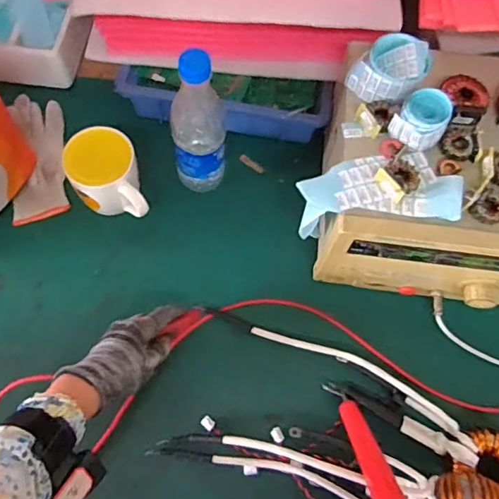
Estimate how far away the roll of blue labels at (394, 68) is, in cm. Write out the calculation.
Opposite edges: (419, 39), (361, 101)
Actual span ≈ 9.2 cm
Span in the image = √((419 − 361)² + (101 − 39)²) = 85 px
Focal length ≈ 510 px
Depth = focal length × actual span ÷ span in the image = 510 × 9.2 ÷ 85 = 55.2 cm
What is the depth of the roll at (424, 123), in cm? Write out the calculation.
Opposite edges: (442, 90), (404, 146)
Actual span ≈ 6.8 cm
Span in the image = √((442 − 404)² + (146 − 90)²) = 68 px
Depth = focal length × actual span ÷ span in the image = 510 × 6.8 ÷ 68 = 51.0 cm
